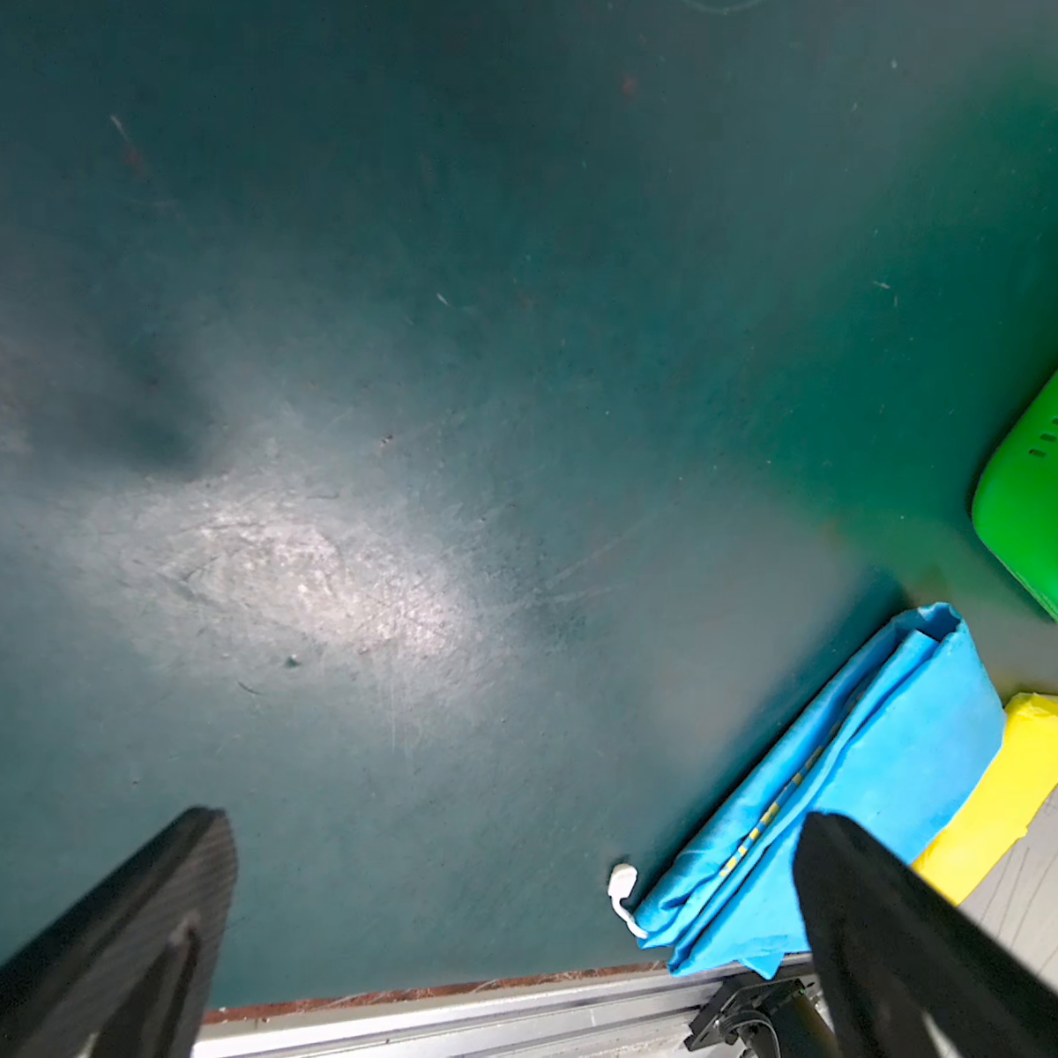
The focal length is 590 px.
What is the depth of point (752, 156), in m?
0.15
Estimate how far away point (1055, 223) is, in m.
0.22
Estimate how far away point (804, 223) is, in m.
0.17
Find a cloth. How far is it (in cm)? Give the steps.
Pixel: (887, 751)
Edge pixels: (690, 972), (977, 653)
Apparent size = √((977 − 690)² + (972 − 653)²) = 429 px
Physical size ≈ 22.0 cm
Depth = focal length × physical size ÷ apparent size = 590 × 22.0 ÷ 429 = 30.3 cm
